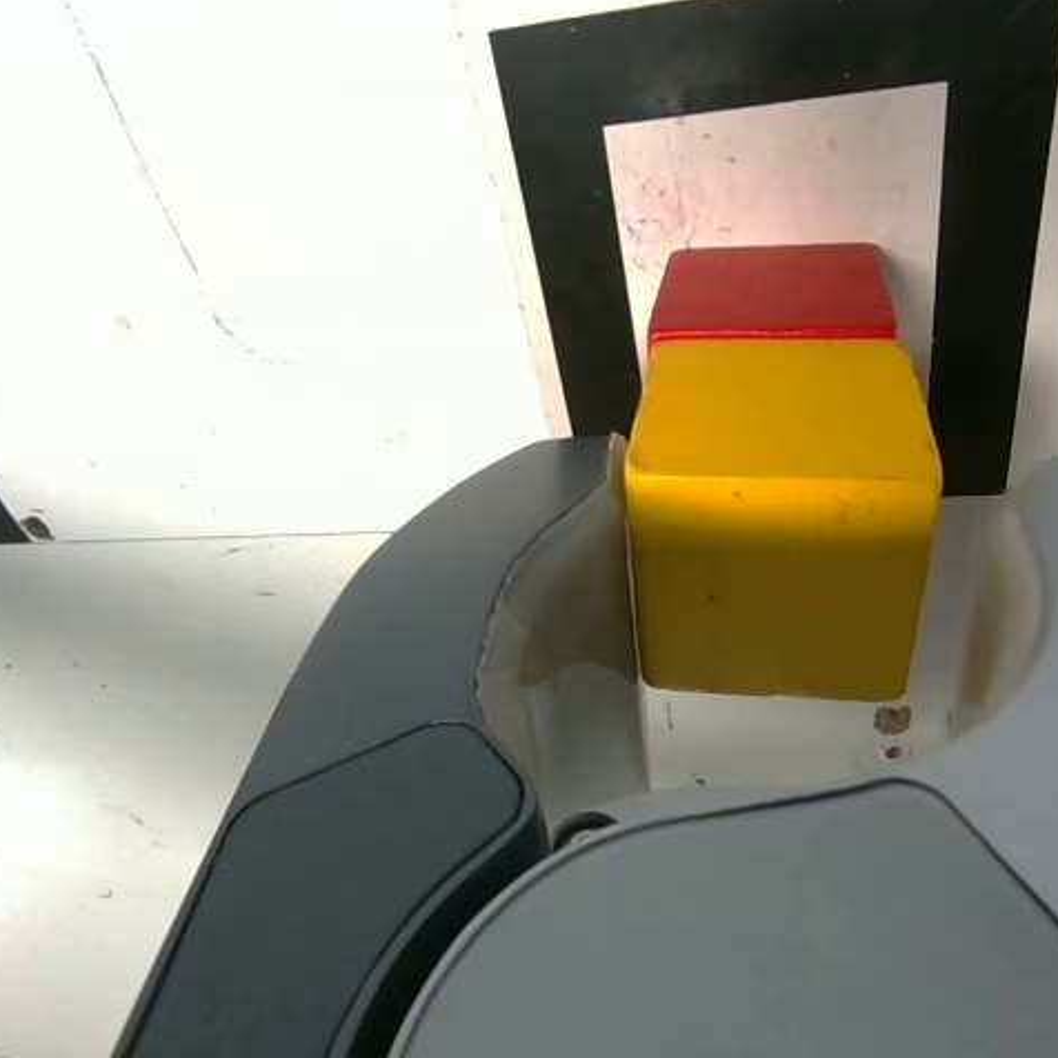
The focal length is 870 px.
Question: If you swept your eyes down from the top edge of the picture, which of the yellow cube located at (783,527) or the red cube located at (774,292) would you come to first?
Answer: the red cube

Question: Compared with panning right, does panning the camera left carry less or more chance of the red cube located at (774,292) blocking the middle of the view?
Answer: less

